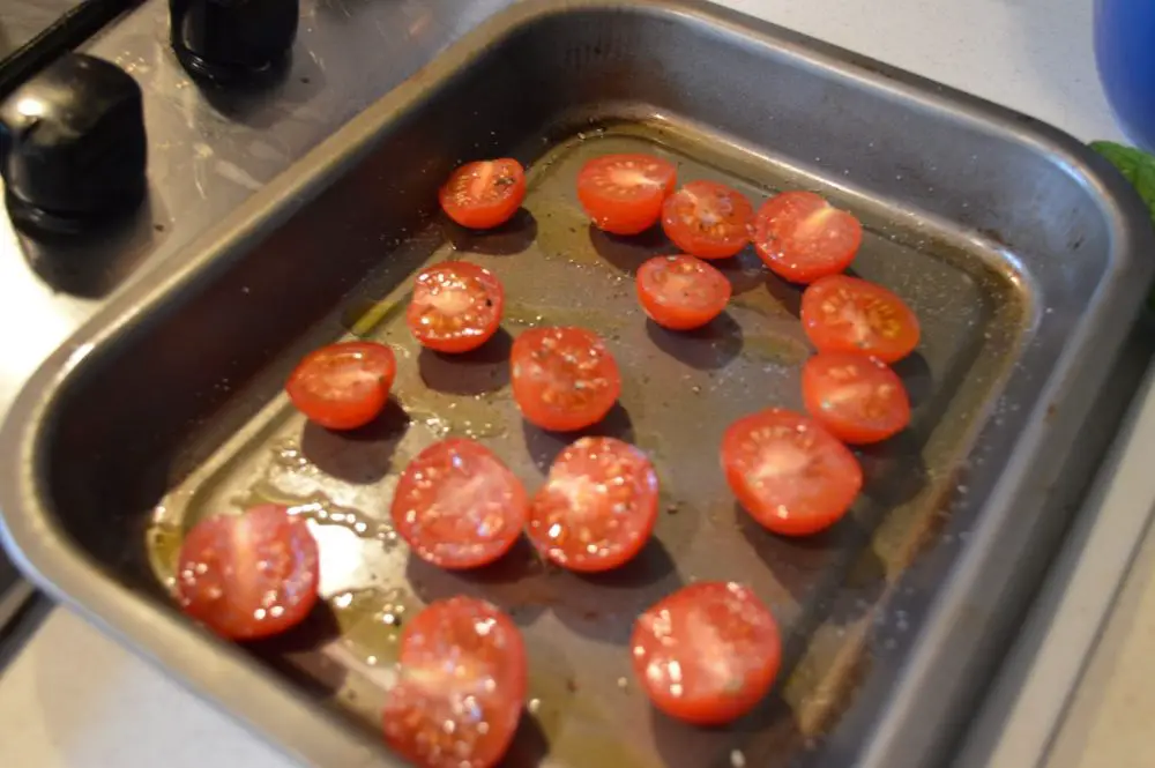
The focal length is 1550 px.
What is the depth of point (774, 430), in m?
0.363
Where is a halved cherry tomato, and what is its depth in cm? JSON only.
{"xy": [707, 653], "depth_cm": 32.4}
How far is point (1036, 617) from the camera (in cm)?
33.9
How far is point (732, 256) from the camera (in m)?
0.420
